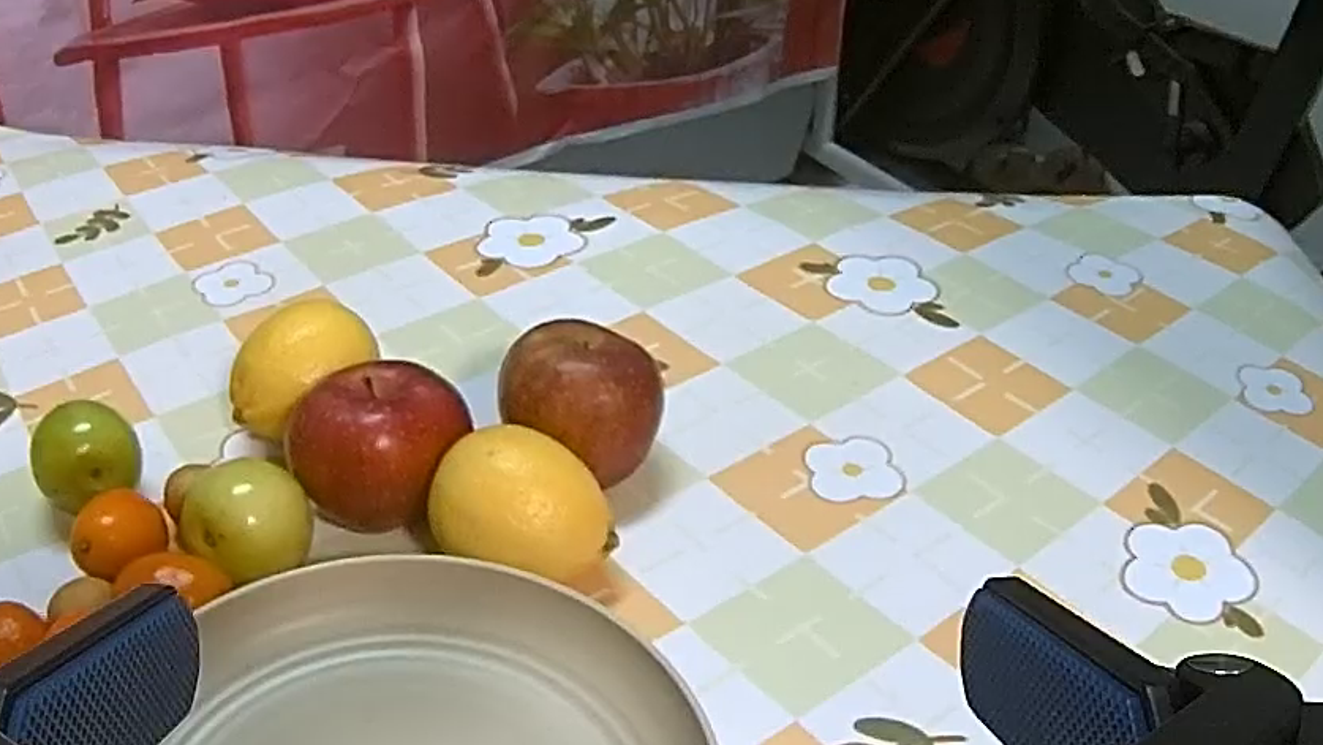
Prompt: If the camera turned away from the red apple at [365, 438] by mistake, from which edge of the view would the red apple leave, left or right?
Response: left

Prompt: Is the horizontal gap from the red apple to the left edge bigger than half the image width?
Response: no

